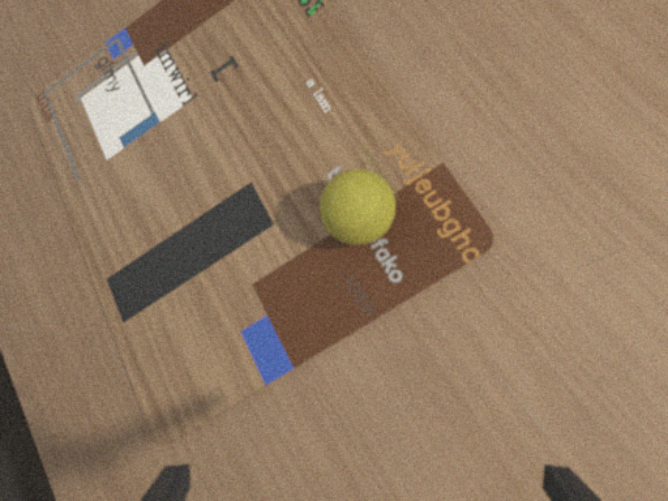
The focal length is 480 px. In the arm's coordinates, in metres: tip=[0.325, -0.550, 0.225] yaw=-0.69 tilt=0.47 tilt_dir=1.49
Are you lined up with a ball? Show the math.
Ball: pixel (356, 206)
Where the gripper would land: (424, 412)
Gap right in the image ≈ -0.027 m
Gap up in the image ≈ 0.106 m
Image right, in the arm's axes = (cos(yaw), sin(yaw)) = (cos(-0.69), sin(-0.69)) = (0.771, -0.637)
Image up, in the arm's axes = (-sin(yaw), cos(yaw)) = (0.637, 0.771)
Move = gap right · image right + gap up · image up = -0.027 · (0.771, -0.637) + 0.106 · (0.637, 0.771) = (0.047, 0.099) m
Target = tip + move = (0.325, -0.550) + (0.047, 0.099) = (0.372, -0.451) m
Distance to move = √(0.047² + 0.099²) = 0.110 m
Lined up (within 0.02 m)? 0.110 ≥ 0.02, so no
